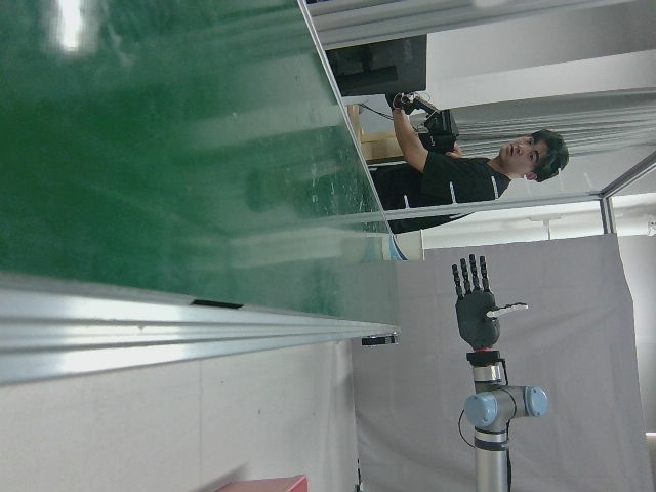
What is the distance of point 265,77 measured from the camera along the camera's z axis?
10.62 inches

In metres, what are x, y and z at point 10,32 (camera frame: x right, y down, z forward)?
(-0.067, -0.045, 0.099)

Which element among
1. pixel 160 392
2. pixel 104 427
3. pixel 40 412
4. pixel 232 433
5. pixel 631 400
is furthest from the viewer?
pixel 631 400

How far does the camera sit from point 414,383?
167.8 cm

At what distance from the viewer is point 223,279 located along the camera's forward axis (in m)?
0.191

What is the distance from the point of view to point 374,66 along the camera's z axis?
1.245m

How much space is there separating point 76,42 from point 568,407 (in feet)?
5.803

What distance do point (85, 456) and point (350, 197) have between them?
0.392 meters

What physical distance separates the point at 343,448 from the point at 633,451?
36.64 inches

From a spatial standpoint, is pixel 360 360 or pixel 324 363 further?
pixel 360 360

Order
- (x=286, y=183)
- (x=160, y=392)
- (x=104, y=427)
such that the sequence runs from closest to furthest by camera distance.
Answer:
(x=286, y=183) → (x=104, y=427) → (x=160, y=392)

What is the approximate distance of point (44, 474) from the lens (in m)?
0.343

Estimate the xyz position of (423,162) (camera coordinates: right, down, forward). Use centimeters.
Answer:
(39.6, -35.0, 199.3)

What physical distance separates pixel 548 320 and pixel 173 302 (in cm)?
167.2

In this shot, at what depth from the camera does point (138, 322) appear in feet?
0.450

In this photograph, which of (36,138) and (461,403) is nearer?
(36,138)

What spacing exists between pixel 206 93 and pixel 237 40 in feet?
0.183

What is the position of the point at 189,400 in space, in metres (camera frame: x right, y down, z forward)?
(-0.166, 0.182, 0.557)

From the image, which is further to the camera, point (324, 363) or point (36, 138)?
point (324, 363)

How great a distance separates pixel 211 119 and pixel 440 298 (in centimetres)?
158.8

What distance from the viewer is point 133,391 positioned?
457 millimetres

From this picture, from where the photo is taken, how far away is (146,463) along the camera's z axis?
18.28 inches

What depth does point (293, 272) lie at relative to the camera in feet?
0.968
